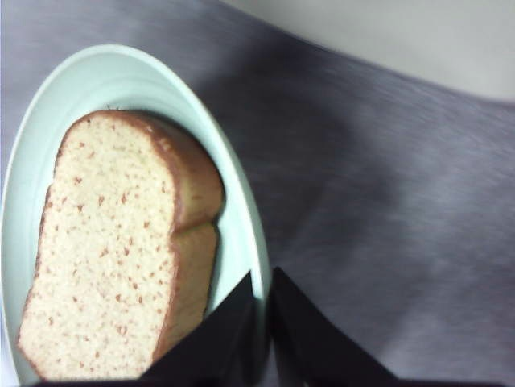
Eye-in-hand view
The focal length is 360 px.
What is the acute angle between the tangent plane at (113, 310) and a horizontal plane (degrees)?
14 deg

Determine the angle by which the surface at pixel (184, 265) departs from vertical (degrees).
16 deg

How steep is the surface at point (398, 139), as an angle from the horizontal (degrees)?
0 deg

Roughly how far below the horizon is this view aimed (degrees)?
62 deg

